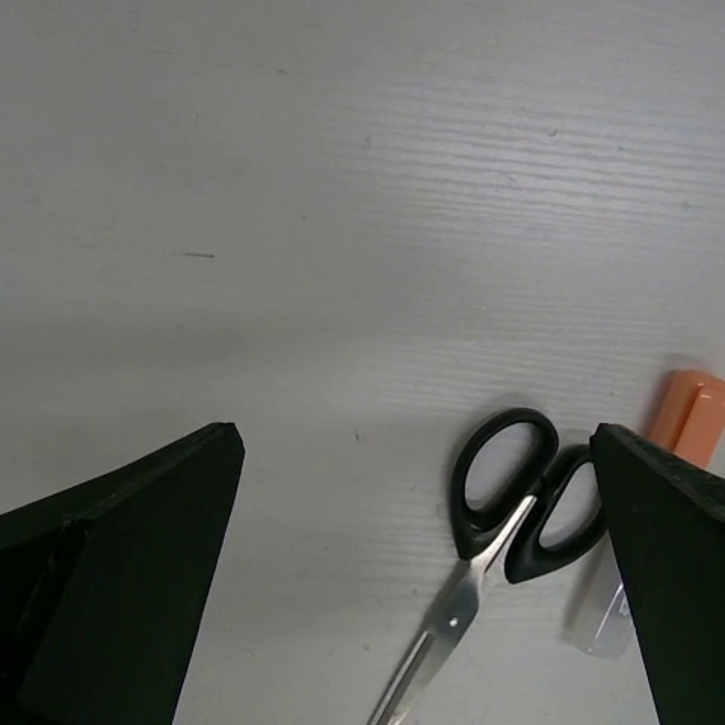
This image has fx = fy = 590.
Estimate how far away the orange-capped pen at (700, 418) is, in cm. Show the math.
True span: about 2.4 cm
Endpoints: (662, 404), (724, 428)
Apparent span = sqrt((724 - 662)^2 + (428 - 404)^2) = 66 px
Depth = focal length * true span / apparent span = 590 * 2.4 / 66 = 21.5 cm
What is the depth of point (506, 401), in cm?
21.9
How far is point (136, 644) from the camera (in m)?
0.100
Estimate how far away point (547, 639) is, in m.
0.238
